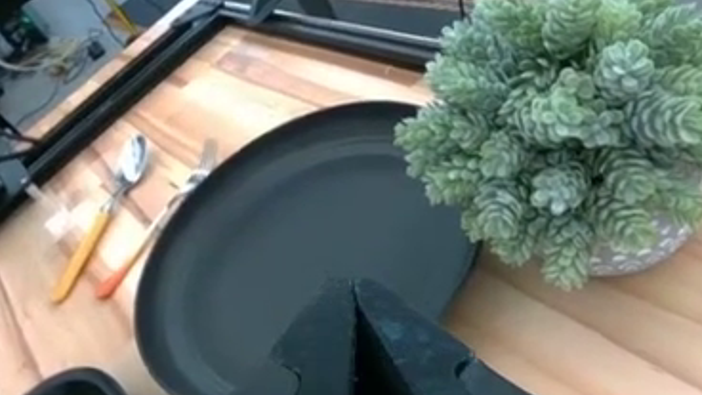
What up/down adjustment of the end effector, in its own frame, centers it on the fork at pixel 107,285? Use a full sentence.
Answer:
The up/down move of the end effector in its own frame that lines it up with the fork at pixel 107,285 is 196 millimetres down.
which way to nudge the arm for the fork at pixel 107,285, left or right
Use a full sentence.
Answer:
To center on the fork at pixel 107,285, the arm must translate left.
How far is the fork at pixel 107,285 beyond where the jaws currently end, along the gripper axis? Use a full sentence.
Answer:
The fork at pixel 107,285 lies ahead of the gripper tips, along the gripper axis, by 362 millimetres.
